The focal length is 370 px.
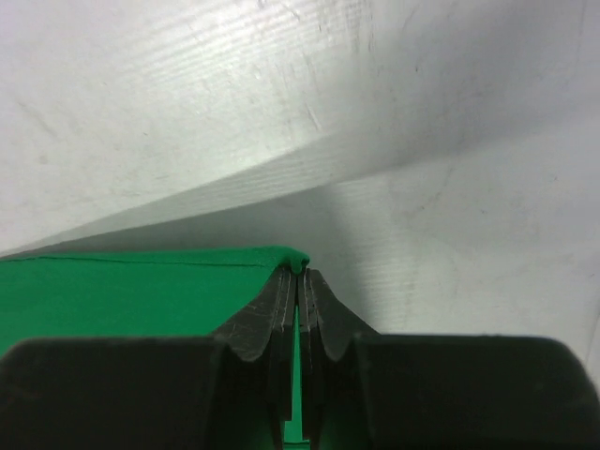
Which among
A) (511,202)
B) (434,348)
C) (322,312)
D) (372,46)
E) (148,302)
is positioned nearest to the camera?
(434,348)

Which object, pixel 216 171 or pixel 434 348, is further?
pixel 216 171

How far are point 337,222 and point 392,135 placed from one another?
53mm

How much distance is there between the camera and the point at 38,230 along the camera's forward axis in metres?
0.227

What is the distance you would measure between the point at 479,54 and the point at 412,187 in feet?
0.200

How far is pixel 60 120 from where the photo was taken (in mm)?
184

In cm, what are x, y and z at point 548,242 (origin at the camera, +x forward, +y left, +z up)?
(18.1, -12.5, -0.9)

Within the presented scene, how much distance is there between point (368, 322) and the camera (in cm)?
22.9

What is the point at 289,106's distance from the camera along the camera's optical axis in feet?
0.539

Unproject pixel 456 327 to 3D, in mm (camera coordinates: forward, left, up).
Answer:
(221, -95, -63)

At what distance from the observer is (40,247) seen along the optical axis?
0.235 m

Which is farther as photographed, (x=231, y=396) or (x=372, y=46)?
(x=372, y=46)

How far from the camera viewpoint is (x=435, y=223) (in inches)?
7.28

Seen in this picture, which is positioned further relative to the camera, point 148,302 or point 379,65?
point 148,302

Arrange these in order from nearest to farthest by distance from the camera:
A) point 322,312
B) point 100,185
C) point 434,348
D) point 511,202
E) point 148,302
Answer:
point 434,348 → point 322,312 → point 511,202 → point 100,185 → point 148,302

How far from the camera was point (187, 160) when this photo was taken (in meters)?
0.186

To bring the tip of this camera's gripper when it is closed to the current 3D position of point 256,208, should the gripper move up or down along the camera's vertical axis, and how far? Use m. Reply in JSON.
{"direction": "up", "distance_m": 0.027}

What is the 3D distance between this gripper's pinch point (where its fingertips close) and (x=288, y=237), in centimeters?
5.5

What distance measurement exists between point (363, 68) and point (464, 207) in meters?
0.082

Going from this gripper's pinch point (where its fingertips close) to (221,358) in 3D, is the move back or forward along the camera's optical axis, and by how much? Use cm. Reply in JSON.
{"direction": "back", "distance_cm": 11.3}

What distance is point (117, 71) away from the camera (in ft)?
0.547

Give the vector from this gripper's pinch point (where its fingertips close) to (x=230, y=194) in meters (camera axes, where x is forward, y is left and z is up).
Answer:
(0.044, 0.033, 0.034)

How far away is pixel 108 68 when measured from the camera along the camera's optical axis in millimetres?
166

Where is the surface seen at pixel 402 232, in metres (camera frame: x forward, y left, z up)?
(0.191, -0.054, -0.005)

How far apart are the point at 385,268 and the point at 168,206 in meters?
0.125

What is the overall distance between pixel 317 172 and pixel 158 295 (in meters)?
0.128

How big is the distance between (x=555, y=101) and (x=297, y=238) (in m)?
0.131
